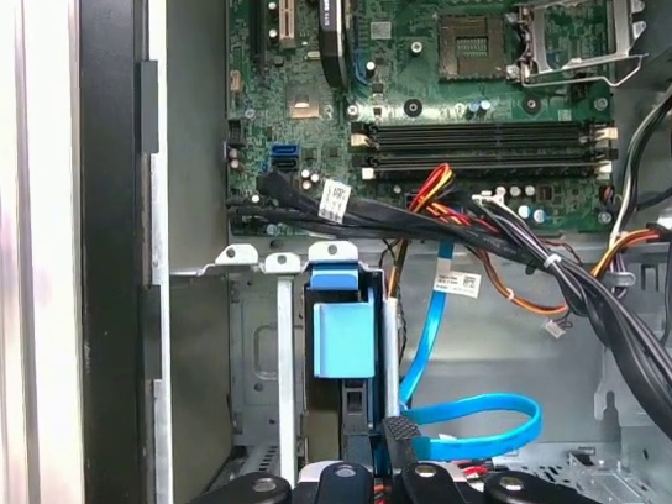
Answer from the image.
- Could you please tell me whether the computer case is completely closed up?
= No, the case is open and its inside is exposed.
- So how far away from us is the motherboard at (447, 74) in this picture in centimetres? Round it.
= 31
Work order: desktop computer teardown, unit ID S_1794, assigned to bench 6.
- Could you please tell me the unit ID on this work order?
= S_1794
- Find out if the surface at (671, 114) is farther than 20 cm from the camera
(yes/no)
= yes
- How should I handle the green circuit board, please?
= Please hold it by its edges and ground yourself first, so that static doesn't damage it.
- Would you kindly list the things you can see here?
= I can see a green circuit board, black slots, bundles of black cables, red, yellow and orange wires, flat blue cables, a light blue plastic piece, metal brackets and part of a gripper.
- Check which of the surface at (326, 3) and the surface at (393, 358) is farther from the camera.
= surface at (326, 3)
